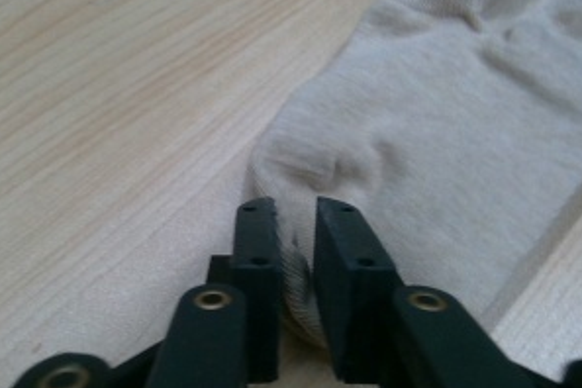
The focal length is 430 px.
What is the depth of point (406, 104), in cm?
12.7
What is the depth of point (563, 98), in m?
0.130
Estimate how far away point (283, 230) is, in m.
0.103
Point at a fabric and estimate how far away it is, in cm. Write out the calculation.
Pixel: (453, 128)
Endpoints: (340, 55), (569, 219)
Apparent size = sqrt((569 - 340)**2 + (219 - 55)**2) = 282 px
True size ~ 8.6 cm
Distance = focal length * true size / apparent size = 430 * 8.6 / 282 = 13.1 cm
